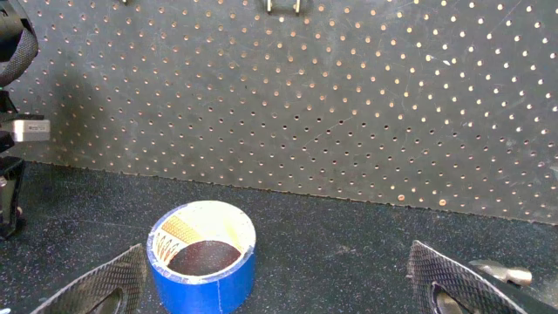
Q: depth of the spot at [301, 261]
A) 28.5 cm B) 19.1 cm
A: A
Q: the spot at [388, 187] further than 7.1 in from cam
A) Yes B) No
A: A
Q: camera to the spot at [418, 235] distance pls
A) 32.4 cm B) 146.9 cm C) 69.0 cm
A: A
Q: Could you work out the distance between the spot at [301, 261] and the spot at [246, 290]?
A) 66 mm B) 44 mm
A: A
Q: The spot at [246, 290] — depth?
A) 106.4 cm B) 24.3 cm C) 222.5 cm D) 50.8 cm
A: B
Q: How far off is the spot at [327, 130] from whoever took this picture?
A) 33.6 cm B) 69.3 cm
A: A
